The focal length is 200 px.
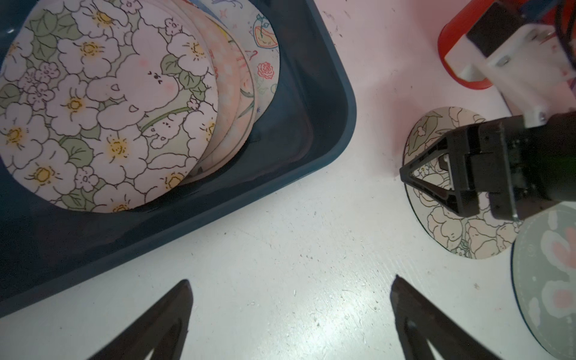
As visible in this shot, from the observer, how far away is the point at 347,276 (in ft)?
0.692

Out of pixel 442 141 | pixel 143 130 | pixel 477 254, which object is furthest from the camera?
pixel 477 254

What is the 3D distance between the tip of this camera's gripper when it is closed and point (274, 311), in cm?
12.3

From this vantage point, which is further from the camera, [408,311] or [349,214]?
[349,214]

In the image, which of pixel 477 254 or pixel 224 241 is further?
pixel 477 254

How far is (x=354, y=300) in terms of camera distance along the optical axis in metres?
0.208

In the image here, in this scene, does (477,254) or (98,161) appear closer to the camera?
(98,161)

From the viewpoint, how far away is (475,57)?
148 mm

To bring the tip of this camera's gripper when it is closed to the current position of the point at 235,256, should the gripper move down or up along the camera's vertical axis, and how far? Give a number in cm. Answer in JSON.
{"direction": "down", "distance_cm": 2.3}

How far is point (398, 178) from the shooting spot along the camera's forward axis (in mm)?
240

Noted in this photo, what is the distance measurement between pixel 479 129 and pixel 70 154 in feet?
1.050

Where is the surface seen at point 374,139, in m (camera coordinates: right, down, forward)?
(0.103, -0.042, 0.243)

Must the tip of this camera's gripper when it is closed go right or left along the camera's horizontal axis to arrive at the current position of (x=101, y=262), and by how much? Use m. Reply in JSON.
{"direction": "left", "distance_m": 0.110}

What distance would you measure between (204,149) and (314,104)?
11.9 cm

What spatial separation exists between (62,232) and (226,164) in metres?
0.146

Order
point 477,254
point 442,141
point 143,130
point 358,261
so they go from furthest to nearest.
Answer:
point 477,254
point 358,261
point 442,141
point 143,130

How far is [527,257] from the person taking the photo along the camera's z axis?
0.818 feet

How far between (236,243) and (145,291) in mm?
86

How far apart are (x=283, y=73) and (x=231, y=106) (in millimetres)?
79

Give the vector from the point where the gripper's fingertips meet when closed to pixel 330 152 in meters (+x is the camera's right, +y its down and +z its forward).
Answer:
(0.031, -0.068, 0.057)

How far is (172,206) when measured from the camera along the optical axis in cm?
19.1

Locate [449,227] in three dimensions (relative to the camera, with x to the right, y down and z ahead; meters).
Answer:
(0.191, 0.056, 0.239)

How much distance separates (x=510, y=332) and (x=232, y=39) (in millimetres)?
435

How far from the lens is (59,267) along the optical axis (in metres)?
0.167

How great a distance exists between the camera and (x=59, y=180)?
15.8cm

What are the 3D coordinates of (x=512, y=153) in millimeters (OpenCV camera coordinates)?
(158, -16, 142)

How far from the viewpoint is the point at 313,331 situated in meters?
0.197
